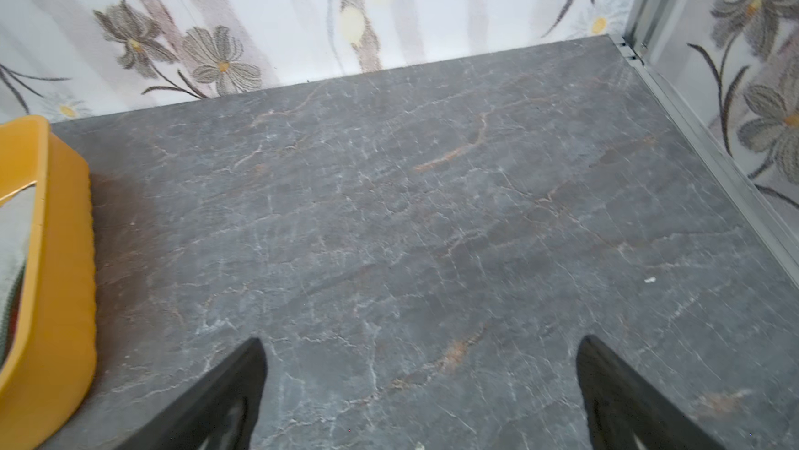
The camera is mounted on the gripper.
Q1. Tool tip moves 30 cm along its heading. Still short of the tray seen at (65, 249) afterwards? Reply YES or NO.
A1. NO

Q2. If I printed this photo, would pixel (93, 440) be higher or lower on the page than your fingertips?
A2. lower

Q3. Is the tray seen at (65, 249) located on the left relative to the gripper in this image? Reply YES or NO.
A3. YES

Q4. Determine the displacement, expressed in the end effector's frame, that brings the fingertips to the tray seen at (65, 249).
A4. left: 30.1 cm; down: 7.7 cm; forward: 14.6 cm

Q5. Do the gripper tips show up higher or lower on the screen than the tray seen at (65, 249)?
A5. lower

